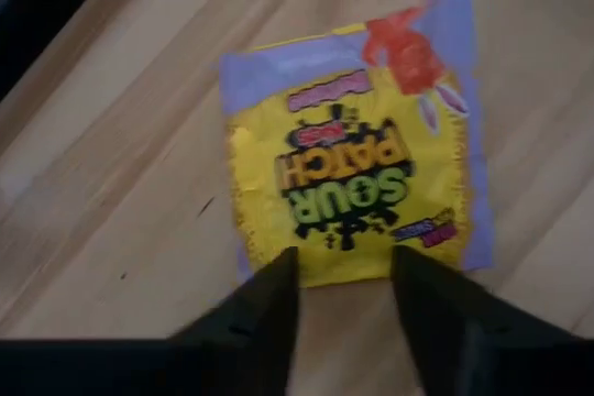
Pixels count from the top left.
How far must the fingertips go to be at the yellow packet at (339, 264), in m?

0.009m

